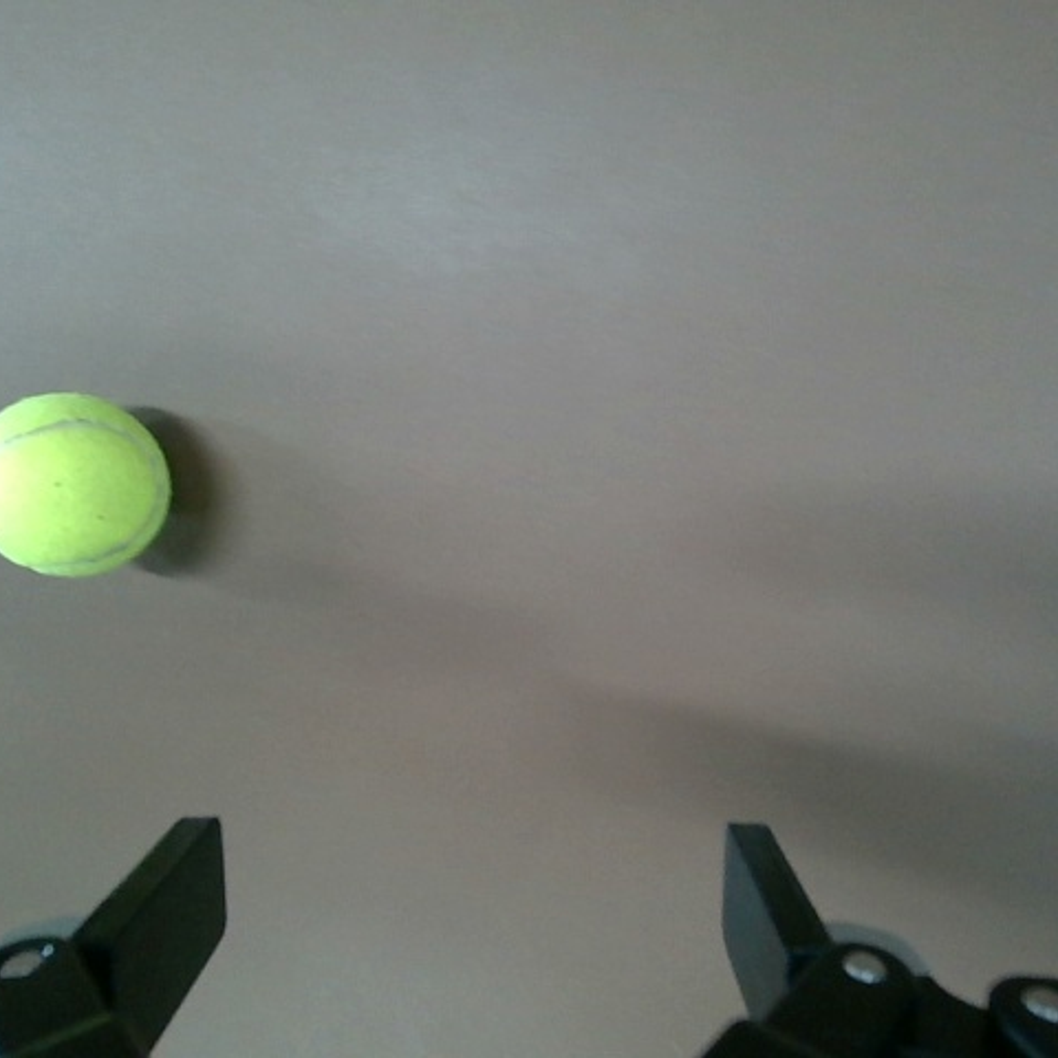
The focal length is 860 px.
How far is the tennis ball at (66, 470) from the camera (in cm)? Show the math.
True size ≈ 6.4 cm
Edges: (66, 393), (66, 576)
Size in pixels = 576 − 393 = 183 px
Distance from the camera = focal length × true size ÷ size in pixels = 860 × 6.4 ÷ 183 = 30.1 cm
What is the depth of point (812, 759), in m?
0.286
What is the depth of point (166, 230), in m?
0.315
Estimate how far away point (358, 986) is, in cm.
35.5
